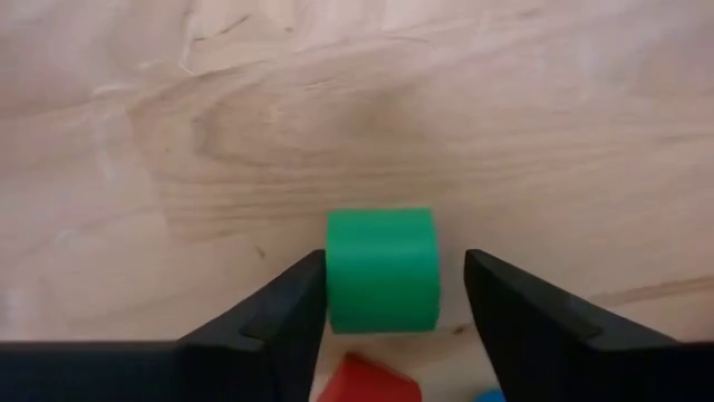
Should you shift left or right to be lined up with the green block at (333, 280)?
left

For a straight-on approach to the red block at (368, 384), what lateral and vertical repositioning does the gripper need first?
left: 0.7 cm; down: 4.0 cm

